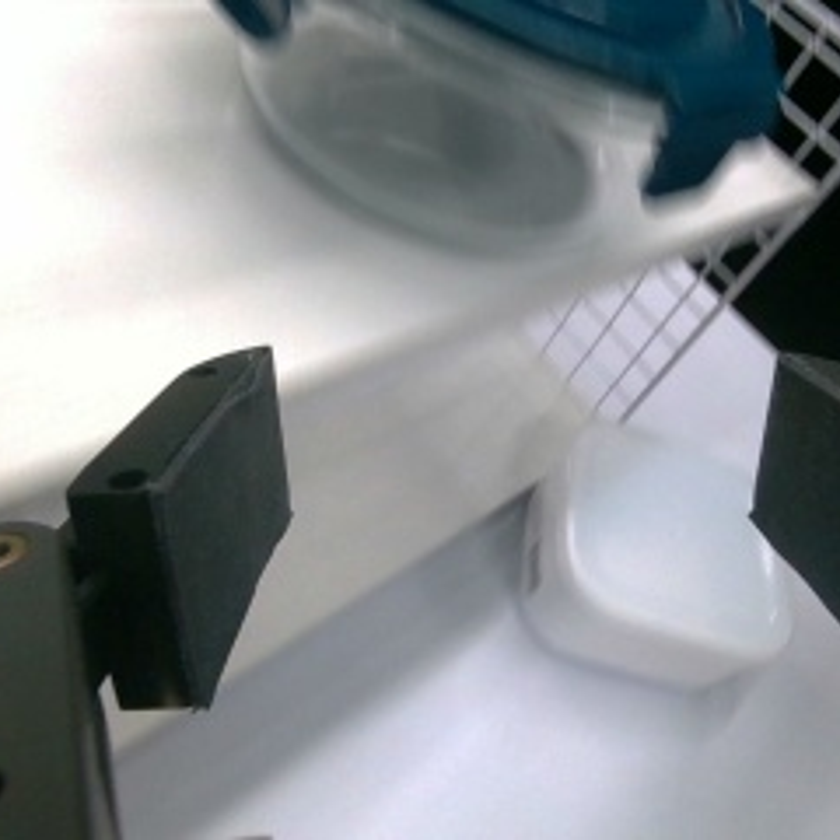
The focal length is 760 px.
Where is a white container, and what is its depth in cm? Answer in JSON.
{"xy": [656, 586], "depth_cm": 34.1}
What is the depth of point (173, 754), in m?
0.289
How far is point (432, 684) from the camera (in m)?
0.345
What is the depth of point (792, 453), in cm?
10.3
